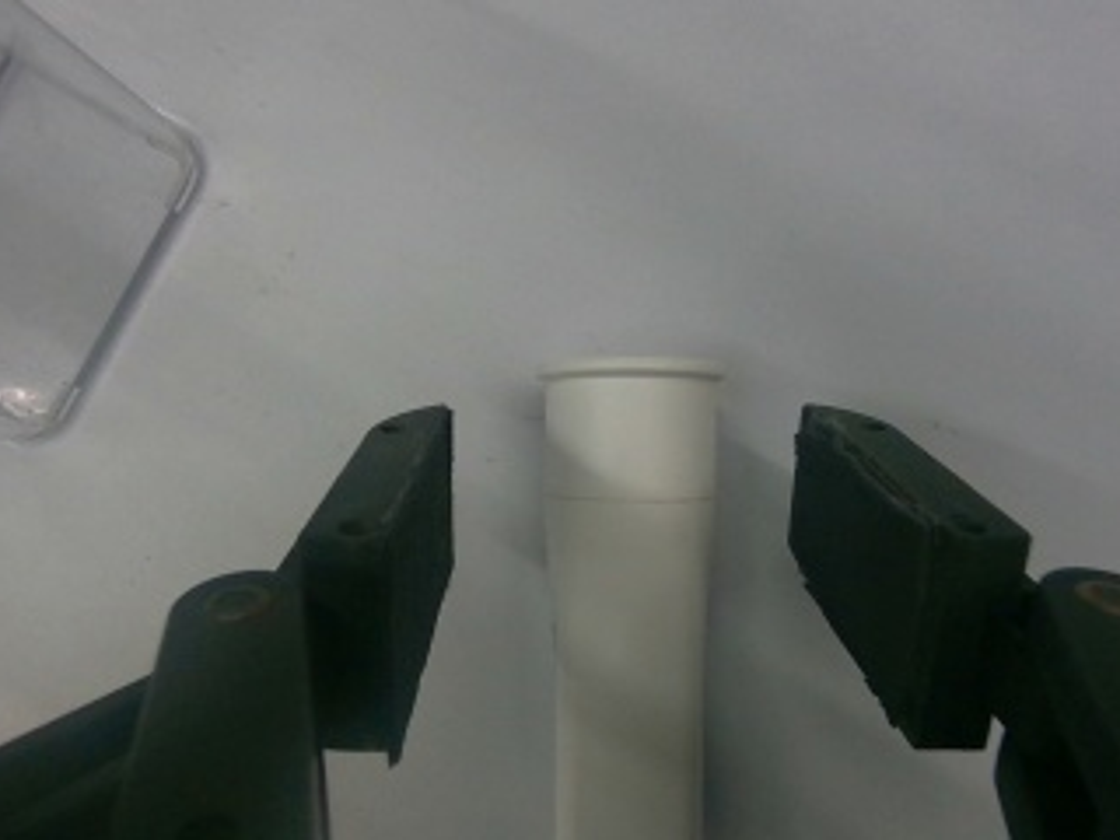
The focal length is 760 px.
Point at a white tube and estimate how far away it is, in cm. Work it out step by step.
Location: (628, 579)
Edge pixels: (551, 598), (705, 598)
Size in pixels = 705 − 551 = 154 px
Real size ≈ 1.9 cm
Depth = focal length × real size ÷ size in pixels = 760 × 1.9 ÷ 154 = 9.4 cm
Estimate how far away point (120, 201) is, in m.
0.133
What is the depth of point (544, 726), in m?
0.124
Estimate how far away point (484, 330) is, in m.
0.128
